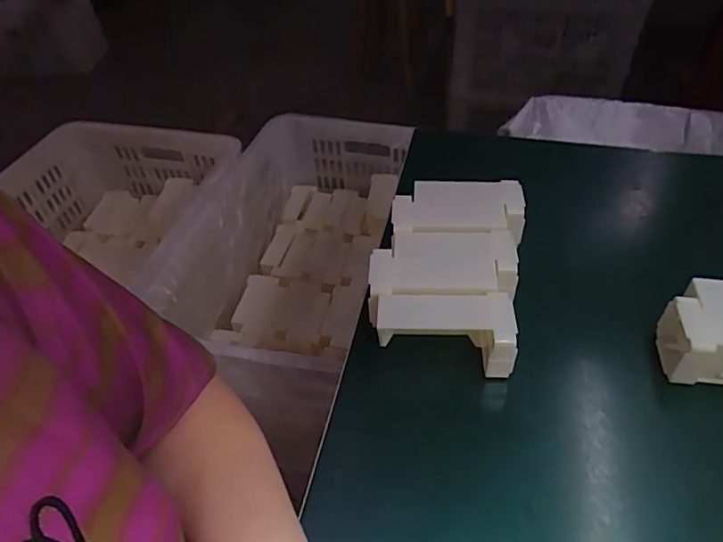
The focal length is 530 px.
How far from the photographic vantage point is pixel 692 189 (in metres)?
0.669

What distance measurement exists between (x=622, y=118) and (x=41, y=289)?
103.8 cm

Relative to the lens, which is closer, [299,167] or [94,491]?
[94,491]

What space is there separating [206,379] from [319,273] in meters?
0.594

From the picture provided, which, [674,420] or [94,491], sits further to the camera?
[674,420]

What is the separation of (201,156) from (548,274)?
0.630 m

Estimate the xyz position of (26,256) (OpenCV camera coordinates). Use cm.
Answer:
(-13.3, -0.6, 22.2)

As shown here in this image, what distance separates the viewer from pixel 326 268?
93.5 cm

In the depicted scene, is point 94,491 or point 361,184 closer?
point 94,491

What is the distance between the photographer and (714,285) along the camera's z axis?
41.6 cm

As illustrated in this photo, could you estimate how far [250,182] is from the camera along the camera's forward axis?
2.936 feet

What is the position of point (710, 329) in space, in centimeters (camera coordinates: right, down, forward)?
(27.0, 4.5, 38.7)

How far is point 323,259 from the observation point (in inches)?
37.18

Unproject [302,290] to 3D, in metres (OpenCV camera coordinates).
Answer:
(-0.097, 0.032, 0.892)

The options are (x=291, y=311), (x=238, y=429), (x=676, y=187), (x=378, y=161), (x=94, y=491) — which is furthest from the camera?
(x=378, y=161)

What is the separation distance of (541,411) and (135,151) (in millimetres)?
895

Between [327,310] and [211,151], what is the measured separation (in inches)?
13.85

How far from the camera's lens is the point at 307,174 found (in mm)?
1056

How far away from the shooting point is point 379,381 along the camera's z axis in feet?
1.437

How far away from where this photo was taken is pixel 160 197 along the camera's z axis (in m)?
1.075

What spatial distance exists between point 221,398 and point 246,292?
0.544 meters

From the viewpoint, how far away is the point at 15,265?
0.704 feet

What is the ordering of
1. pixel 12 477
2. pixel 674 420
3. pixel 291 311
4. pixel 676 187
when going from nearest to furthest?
1. pixel 12 477
2. pixel 674 420
3. pixel 676 187
4. pixel 291 311
